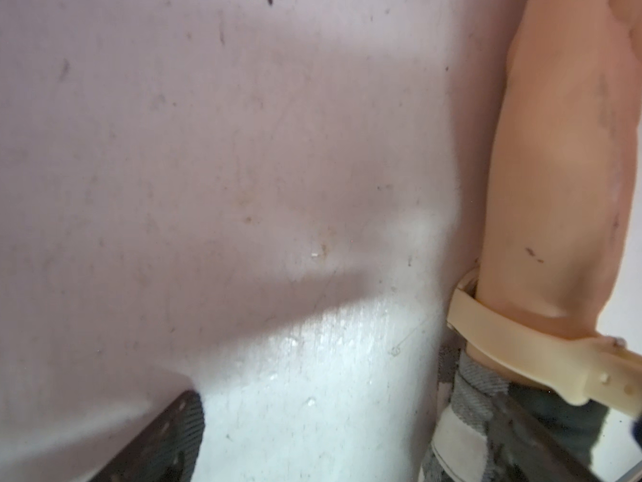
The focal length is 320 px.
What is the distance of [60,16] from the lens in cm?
6.4

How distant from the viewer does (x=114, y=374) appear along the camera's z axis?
0.290ft

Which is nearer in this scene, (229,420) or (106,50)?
(106,50)

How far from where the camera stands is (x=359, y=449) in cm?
13.7

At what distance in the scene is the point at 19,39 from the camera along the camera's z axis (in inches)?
2.48

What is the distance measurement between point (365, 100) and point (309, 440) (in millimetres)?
115

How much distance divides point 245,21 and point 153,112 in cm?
3.0

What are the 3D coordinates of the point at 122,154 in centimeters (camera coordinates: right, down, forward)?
(-4.5, -1.9, 7.5)

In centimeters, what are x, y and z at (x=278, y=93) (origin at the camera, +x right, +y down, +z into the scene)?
(-1.1, -3.6, 8.4)

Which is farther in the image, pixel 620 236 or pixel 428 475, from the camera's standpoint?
pixel 428 475

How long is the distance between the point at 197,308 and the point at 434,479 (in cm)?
11.9

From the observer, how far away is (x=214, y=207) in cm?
8.6

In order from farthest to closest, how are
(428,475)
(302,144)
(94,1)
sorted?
1. (428,475)
2. (302,144)
3. (94,1)

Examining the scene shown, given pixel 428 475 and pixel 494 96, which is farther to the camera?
pixel 428 475

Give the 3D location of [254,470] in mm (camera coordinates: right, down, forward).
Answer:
(-23, 75, 116)

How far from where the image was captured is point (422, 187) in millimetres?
113

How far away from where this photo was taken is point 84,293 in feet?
0.264

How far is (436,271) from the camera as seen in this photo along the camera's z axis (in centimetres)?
12.9

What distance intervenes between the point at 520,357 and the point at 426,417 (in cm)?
6.2

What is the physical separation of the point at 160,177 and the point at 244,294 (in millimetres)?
38

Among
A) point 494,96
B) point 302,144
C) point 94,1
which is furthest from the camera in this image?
point 494,96

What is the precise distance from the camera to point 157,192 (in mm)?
80

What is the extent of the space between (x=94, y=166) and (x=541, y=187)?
0.409 ft
